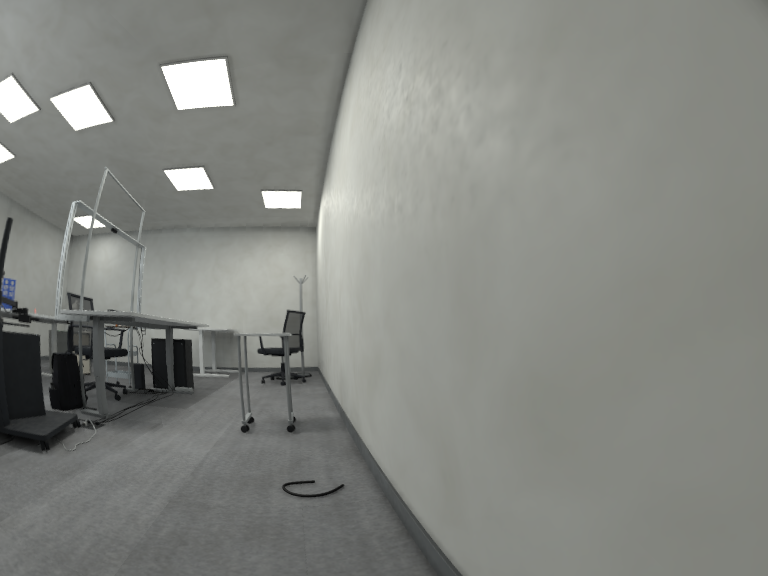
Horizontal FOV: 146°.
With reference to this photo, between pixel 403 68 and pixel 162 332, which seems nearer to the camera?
pixel 403 68

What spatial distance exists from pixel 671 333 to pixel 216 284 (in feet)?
18.99

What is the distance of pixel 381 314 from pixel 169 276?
5466mm

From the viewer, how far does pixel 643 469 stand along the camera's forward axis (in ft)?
0.52

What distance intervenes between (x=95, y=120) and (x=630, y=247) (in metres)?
3.85

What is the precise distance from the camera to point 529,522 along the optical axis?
0.918ft

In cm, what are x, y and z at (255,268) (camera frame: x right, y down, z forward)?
(-235.8, -35.8, 516.5)

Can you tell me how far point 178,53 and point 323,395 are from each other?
3.42 m

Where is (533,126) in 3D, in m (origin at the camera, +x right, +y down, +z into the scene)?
(0.185, -0.200, 0.303)

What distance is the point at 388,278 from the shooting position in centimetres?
91.7

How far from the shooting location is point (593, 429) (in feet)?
0.74

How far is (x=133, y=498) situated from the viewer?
61.0cm

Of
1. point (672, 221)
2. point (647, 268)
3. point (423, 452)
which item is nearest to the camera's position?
point (672, 221)

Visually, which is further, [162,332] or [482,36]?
[162,332]

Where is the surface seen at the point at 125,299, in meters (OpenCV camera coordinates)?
(-5.024, 0.224, 4.319)

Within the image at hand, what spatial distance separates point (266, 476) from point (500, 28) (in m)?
1.55

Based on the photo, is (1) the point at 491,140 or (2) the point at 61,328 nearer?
(1) the point at 491,140

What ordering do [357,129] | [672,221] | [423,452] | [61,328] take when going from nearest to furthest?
[672,221] < [423,452] < [357,129] < [61,328]

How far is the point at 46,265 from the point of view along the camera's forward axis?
3176 millimetres

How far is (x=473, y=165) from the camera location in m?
0.45

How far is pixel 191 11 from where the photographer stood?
1.11 m

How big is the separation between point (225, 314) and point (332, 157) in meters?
3.60

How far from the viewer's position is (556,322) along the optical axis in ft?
0.95
